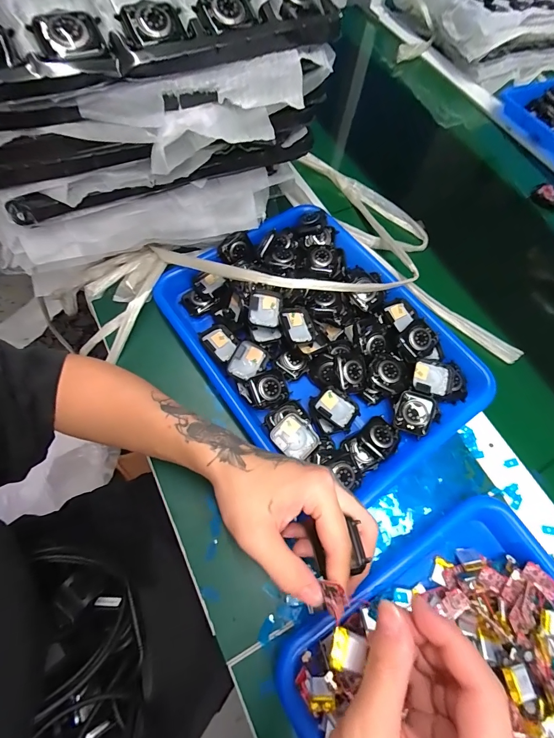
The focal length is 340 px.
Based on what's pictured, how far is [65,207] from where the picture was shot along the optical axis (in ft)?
1.017

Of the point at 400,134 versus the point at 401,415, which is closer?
the point at 401,415

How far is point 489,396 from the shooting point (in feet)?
1.154

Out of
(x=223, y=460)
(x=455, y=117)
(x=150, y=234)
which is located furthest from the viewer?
(x=455, y=117)

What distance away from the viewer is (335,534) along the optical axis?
0.729 feet

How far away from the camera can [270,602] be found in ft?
0.990

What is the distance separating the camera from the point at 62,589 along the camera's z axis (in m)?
0.352

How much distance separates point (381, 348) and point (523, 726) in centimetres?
30.6

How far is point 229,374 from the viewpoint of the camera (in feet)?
1.186

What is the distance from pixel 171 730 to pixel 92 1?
2.283 feet

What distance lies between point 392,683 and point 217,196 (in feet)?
1.382

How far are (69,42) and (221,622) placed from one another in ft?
1.531

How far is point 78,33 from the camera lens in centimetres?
24.1

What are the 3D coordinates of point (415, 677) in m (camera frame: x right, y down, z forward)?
(0.080, 0.178, 0.196)

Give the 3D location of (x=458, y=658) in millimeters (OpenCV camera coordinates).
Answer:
(87, 139, 163)

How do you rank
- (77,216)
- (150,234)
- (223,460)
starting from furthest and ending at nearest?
(150,234)
(77,216)
(223,460)

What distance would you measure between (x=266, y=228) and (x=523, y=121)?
0.511 meters

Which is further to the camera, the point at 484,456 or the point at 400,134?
the point at 400,134

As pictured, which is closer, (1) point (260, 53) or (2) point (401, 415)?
(1) point (260, 53)

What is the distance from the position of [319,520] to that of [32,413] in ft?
0.869

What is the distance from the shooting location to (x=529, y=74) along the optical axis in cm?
64.7

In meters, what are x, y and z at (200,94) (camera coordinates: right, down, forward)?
(-0.062, -0.224, 0.277)

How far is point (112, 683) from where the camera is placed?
31.7 centimetres
